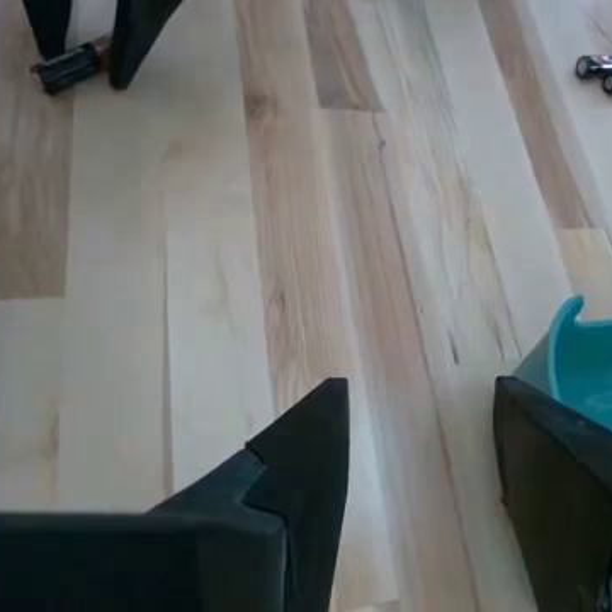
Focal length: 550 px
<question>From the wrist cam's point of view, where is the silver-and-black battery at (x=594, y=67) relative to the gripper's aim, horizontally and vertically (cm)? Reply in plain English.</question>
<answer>Jog 15 centimetres to the right and 8 centimetres up.</answer>
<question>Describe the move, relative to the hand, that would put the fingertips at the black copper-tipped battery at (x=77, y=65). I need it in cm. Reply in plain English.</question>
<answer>16 centimetres to the left, 8 centimetres up and 22 centimetres forward, gripper frame.</answer>
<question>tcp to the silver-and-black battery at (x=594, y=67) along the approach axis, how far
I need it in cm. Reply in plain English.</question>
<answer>Close to 33 centimetres.</answer>
